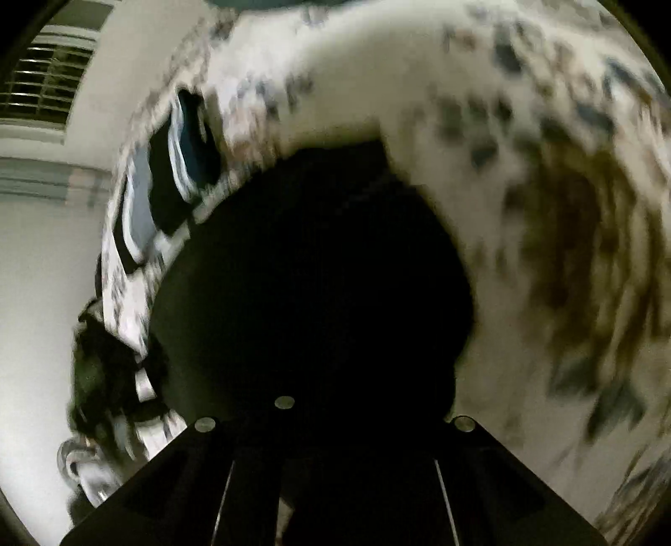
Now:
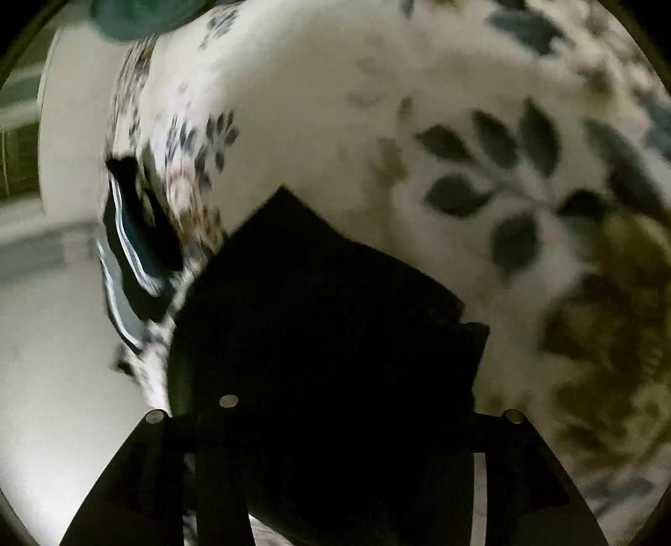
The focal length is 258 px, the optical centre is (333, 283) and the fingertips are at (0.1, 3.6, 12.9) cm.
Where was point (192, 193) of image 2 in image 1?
[255, 124]
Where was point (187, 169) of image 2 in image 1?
[255, 107]
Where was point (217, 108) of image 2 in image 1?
[299, 73]
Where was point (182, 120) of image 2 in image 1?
[260, 76]
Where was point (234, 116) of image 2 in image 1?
[313, 79]
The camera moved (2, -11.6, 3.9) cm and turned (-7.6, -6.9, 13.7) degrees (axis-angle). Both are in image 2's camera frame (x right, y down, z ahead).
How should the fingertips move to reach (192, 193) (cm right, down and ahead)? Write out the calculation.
Same point in image 1: (255, 124)
Lens distortion: too large to triangulate
Depth by eye ≈ 20.0 cm
Right of the camera ≈ -12.9 cm
Down from the camera ≈ -8.2 cm
From the fingertips = (right, down, depth) - fingertips = (-12.9, -8.2, 20.0) - (0.1, 3.6, 12.9) = (-13.0, -11.8, 7.1) cm
Between the fingers? no
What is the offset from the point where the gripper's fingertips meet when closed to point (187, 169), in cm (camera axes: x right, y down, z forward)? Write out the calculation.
Same point in image 1: (255, 107)
Lens distortion: too large to triangulate
Depth by eye ≈ 19.9 cm
Right of the camera ≈ -14.0 cm
Down from the camera ≈ -10.9 cm
From the fingertips = (right, down, depth) - fingertips = (-14.0, -10.9, 19.9) - (0.1, 3.6, 12.9) = (-14.1, -14.5, 7.0) cm
Between the fingers? no
